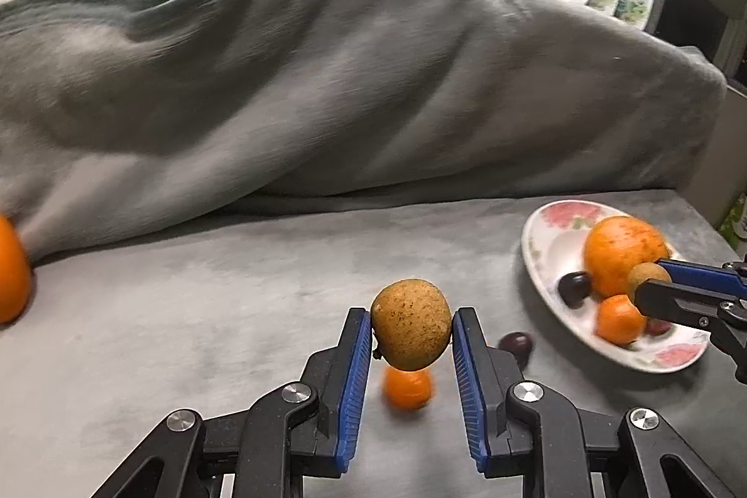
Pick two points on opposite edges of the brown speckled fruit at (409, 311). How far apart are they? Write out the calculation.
Real size ~ 3.0 cm
Edge pixels: (400, 280), (425, 366)
Size in the image = sqrt((425 - 400)**2 + (366 - 280)**2) = 90 px
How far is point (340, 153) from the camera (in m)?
0.276
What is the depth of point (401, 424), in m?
0.182
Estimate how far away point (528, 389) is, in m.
0.079
